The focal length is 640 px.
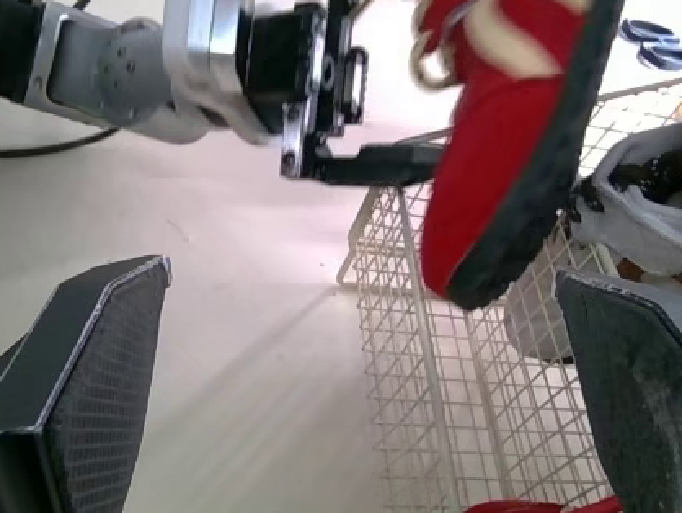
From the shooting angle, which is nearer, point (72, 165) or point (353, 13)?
point (353, 13)

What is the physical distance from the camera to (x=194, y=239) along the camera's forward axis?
0.367 metres

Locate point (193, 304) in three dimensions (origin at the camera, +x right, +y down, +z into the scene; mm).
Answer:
(-80, 26, 340)

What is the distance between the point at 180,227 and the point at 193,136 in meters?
0.064

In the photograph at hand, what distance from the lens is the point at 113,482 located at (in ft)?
0.249

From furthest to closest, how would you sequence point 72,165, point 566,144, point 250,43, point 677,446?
1. point 72,165
2. point 250,43
3. point 566,144
4. point 677,446

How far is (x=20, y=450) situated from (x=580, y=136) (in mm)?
176

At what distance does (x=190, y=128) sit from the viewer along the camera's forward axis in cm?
31.6

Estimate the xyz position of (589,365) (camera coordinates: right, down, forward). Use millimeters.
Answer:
(37, 16, 95)

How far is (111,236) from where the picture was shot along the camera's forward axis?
1.160ft

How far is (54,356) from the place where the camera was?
0.066 metres

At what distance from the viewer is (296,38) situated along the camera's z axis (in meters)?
0.257

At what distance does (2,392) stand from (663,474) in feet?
0.242

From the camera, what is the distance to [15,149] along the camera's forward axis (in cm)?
36.6

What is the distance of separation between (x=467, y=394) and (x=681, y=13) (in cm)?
63.7

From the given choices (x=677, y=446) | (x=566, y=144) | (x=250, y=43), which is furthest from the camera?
(x=250, y=43)

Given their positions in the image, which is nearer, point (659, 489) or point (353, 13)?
point (659, 489)

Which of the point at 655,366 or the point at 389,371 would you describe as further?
the point at 389,371

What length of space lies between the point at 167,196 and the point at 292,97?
14.8cm

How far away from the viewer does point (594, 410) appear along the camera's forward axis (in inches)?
3.66

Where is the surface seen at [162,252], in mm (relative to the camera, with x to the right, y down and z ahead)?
(-101, -2, 355)

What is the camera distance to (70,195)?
36.4cm

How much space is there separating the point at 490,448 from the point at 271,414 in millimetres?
116
